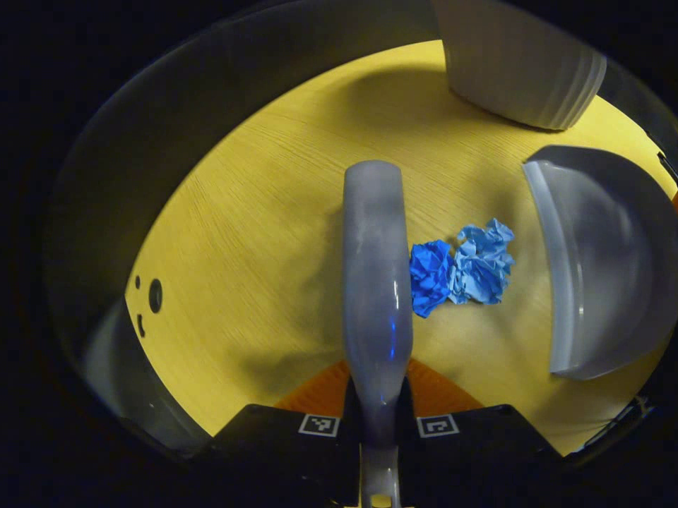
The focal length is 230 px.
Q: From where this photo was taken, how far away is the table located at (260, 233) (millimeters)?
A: 209 mm
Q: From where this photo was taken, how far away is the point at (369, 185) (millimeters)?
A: 125 mm
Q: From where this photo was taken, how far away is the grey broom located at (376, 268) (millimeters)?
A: 109 mm
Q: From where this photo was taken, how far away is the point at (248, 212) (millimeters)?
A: 222 mm
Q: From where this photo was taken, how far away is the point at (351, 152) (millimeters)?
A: 205 mm
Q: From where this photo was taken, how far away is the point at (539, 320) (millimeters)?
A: 119 mm
